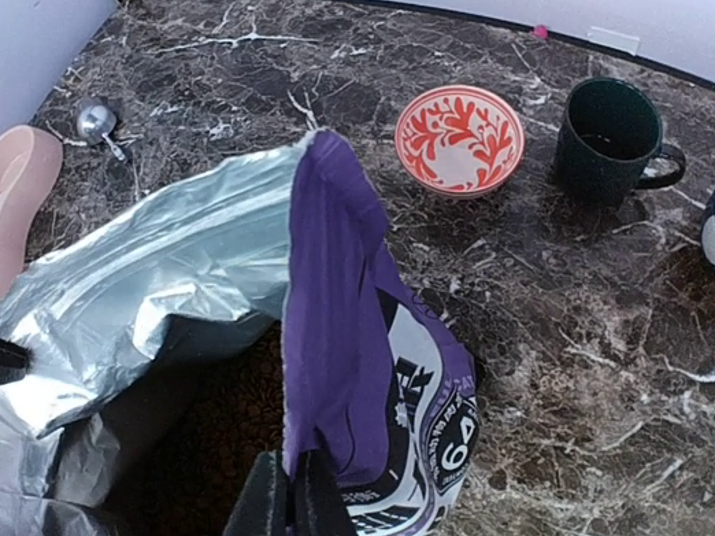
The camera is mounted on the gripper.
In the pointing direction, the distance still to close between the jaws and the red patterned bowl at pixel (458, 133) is 36.3 cm.
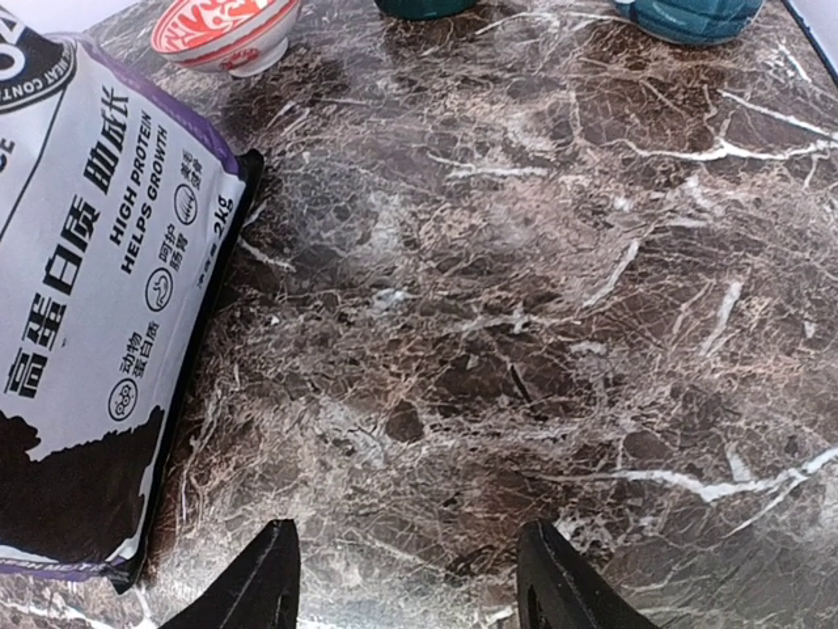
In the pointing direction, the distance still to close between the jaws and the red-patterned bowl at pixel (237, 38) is 20.4 cm.
